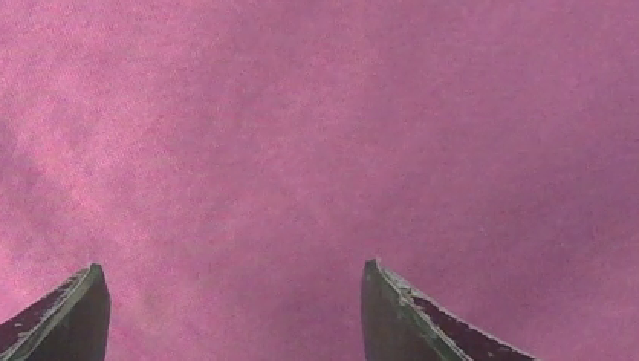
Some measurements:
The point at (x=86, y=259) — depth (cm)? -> 19.7 centimetres
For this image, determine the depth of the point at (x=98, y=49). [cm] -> 19.1 centimetres
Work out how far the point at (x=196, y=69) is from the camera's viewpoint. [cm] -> 19.5 centimetres
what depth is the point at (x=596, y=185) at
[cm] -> 21.1 centimetres
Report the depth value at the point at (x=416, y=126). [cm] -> 20.3 centimetres
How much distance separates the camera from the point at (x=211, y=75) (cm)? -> 19.5 centimetres
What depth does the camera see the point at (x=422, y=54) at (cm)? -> 20.1 centimetres
